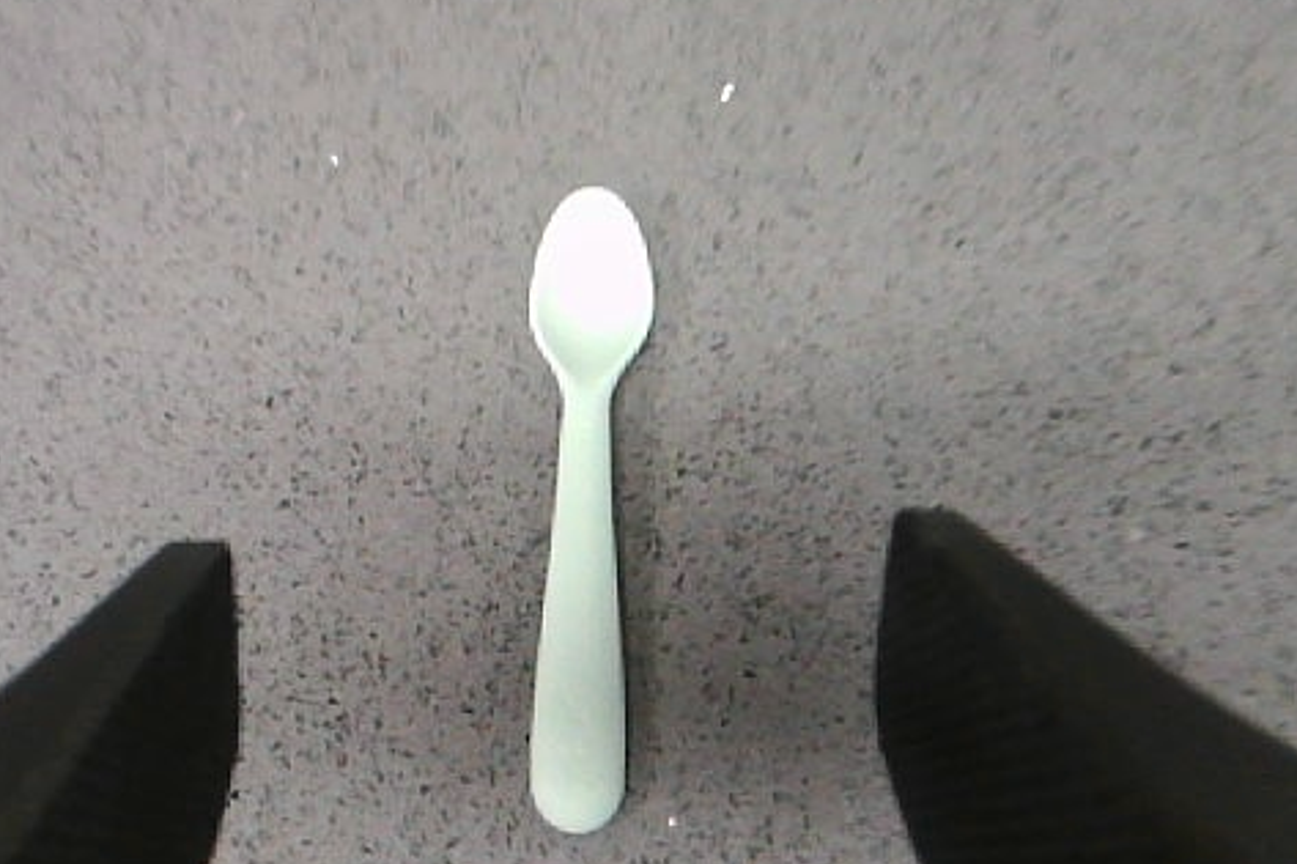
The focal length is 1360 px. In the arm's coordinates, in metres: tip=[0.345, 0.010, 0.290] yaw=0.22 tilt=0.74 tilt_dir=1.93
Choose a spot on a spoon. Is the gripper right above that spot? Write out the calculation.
Spoon: at (590, 303)
Going straight down, the gripper lands at: (645, 717)
Error right in the picture ≈ -0.012 m
Error up in the picture ≈ 0.104 m
Picture right, in the arm's axes = (cos(yaw), sin(yaw)) = (cos(0.22), sin(0.22)) = (0.976, 0.218)
Picture up, in the arm's axes = (-sin(yaw), cos(yaw)) = (-0.218, 0.976)
Move = error right × picture right + error up × picture up = -0.012 × (0.976, 0.218) + 0.104 × (-0.218, 0.976) = (-0.034, 0.099) m
New position = tip + move = (0.345, 0.010) + (-0.034, 0.099) = (0.311, 0.109) m
Length of the move = √((-0.034)² + 0.099²) = 0.105 m
Lined up (within 0.02 m)? 0.105 ≥ 0.02, so no
